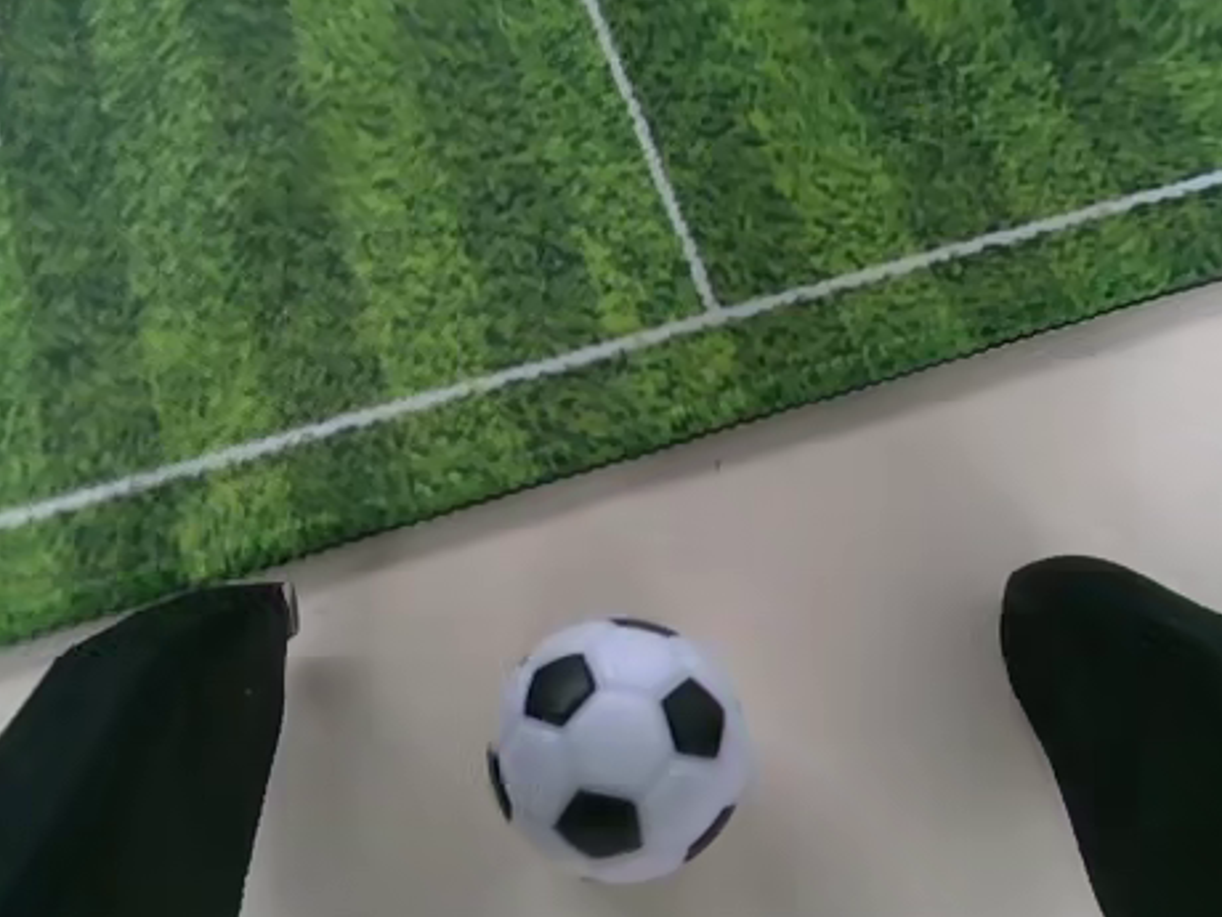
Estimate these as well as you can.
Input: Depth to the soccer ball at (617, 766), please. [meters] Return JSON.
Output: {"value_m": 0.087}
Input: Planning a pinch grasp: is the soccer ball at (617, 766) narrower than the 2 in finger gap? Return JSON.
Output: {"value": true}
